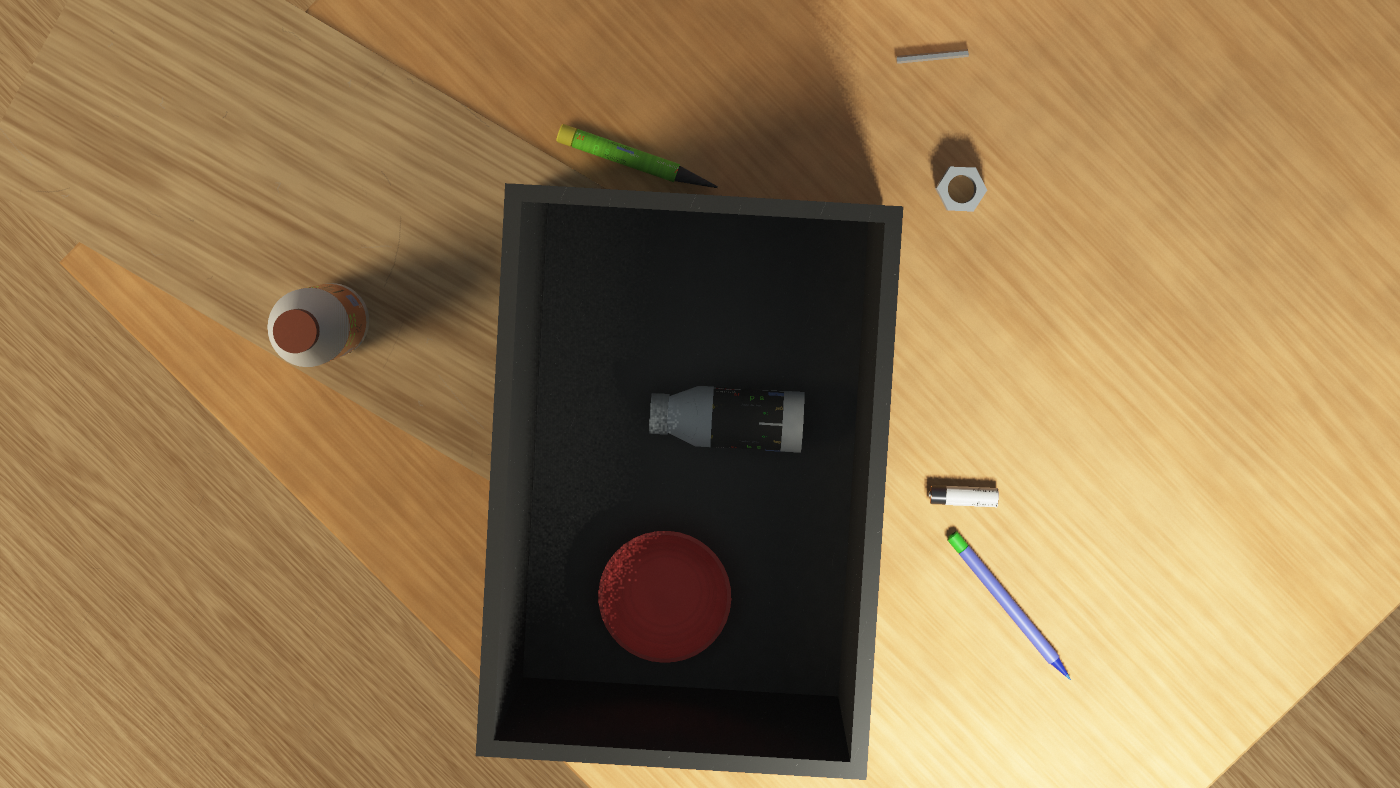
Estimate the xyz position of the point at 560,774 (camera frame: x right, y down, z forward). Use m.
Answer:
(-0.144, 0.391, 2.548)

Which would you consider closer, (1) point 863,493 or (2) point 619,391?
(1) point 863,493

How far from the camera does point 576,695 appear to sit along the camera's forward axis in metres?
1.80

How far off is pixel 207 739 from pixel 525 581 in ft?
2.76

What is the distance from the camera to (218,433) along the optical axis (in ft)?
8.29

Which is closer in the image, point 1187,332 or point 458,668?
point 1187,332

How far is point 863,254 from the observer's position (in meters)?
1.83

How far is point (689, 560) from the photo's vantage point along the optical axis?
1845 mm

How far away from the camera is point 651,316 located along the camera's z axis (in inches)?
72.34

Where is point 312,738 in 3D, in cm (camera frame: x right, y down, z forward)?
(-39.9, 35.5, 255.0)

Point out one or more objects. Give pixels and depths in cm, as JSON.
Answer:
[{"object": "nut", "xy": [972, 177], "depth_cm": 181.4}, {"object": "pen", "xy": [1006, 602], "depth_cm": 184.5}]

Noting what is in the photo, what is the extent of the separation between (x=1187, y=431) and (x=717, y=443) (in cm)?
35.2

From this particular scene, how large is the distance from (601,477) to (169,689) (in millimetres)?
879

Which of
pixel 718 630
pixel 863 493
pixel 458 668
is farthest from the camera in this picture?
pixel 458 668

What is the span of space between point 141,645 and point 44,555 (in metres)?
0.14

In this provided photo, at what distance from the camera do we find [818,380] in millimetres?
1839

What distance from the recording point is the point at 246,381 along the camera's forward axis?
185.3 cm

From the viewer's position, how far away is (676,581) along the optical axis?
72.79 inches
